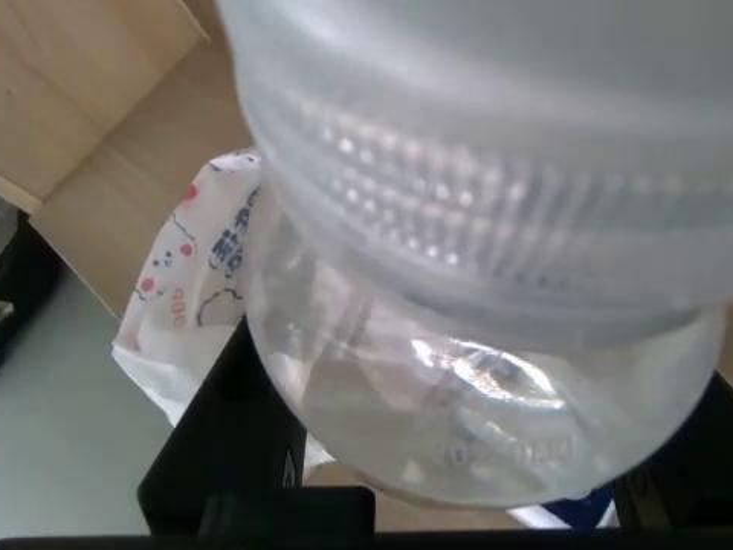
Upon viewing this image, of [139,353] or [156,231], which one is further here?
[156,231]

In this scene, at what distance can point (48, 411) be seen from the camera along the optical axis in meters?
1.42

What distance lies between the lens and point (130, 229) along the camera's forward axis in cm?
58.5

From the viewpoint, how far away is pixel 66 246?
0.61 meters

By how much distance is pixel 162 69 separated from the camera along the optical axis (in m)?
0.68

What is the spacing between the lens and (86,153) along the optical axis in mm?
670

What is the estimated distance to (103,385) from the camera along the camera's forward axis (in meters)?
1.41

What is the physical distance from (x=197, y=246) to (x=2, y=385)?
4.732 ft

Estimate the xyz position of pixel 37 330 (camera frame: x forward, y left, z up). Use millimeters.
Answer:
(1573, 1005, -171)

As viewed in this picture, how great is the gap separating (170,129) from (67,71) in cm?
12.6

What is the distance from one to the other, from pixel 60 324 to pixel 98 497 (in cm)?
56.3

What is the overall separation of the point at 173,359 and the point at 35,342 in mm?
1440

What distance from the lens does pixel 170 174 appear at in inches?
23.83

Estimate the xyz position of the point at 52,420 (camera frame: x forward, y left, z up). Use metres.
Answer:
(1.404, 0.857, -0.400)

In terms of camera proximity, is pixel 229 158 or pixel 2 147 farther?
pixel 2 147

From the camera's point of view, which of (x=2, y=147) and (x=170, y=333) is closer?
(x=170, y=333)

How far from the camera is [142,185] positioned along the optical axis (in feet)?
2.01

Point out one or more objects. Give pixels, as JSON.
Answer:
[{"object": "bottle", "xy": [501, 262]}]
